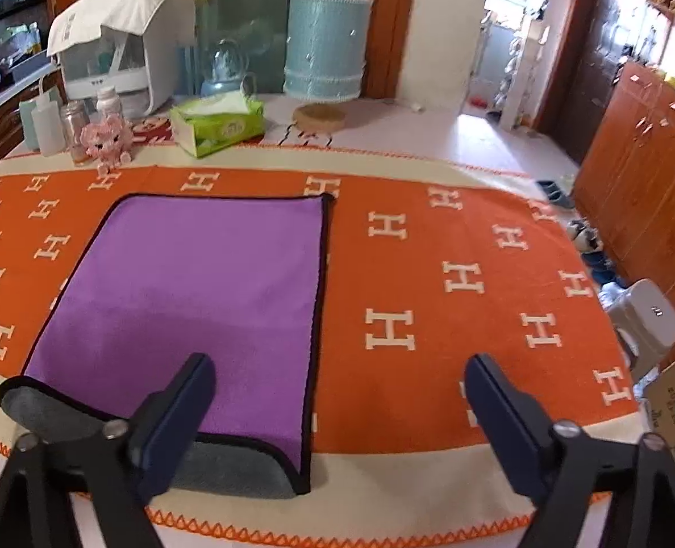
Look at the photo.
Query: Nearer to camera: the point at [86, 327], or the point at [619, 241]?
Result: the point at [86, 327]
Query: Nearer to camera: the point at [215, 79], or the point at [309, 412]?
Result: the point at [309, 412]
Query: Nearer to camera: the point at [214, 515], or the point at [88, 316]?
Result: the point at [214, 515]
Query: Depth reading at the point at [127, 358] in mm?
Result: 269 millimeters
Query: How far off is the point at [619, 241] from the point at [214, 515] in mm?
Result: 2088 millimeters
